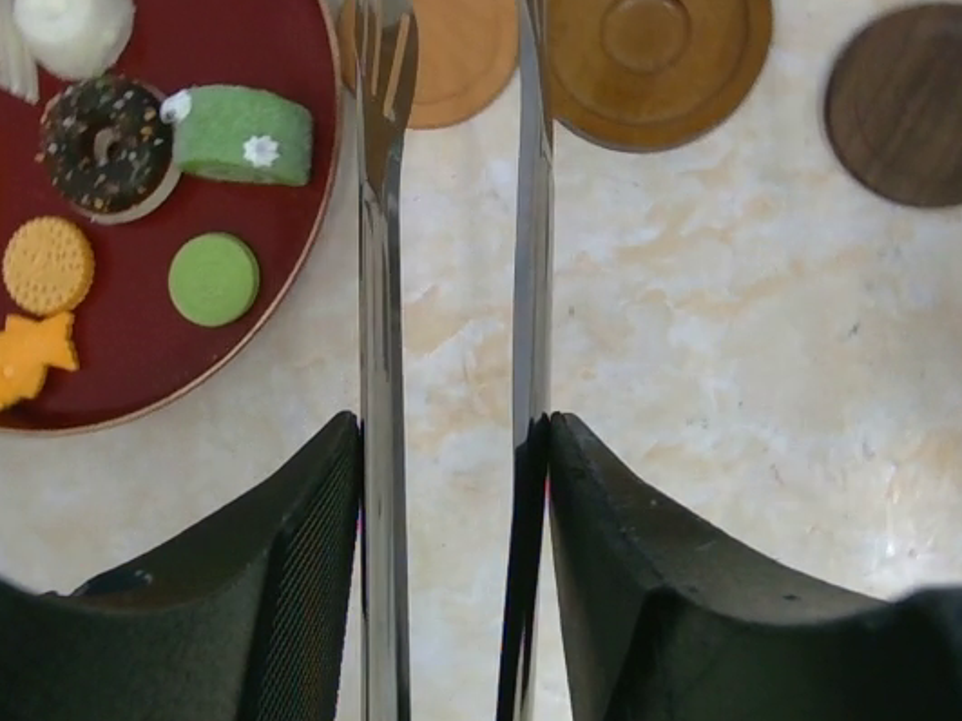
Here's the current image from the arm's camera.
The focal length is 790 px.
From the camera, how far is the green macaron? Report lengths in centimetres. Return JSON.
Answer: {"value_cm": 37.5}
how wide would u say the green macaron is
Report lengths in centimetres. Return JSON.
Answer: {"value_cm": 4.5}
